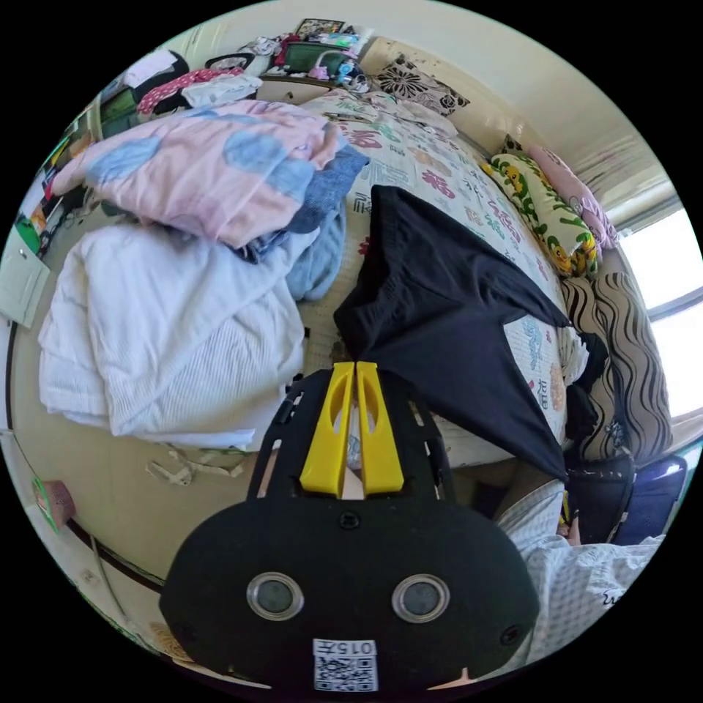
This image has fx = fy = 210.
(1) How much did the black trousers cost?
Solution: The photo doesn't show what they cost, so I can't tell.
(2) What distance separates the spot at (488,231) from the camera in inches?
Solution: I'd say 18.3 inches.
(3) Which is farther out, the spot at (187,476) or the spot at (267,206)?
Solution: The spot at (187,476) is further away.
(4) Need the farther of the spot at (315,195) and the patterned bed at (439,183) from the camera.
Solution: The farther one is the patterned bed at (439,183).
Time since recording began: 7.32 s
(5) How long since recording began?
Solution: 7.32 s
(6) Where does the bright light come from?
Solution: A window on the right
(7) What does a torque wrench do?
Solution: It tightens a bolt or nut to a set torque.
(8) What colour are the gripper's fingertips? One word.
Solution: Yellow
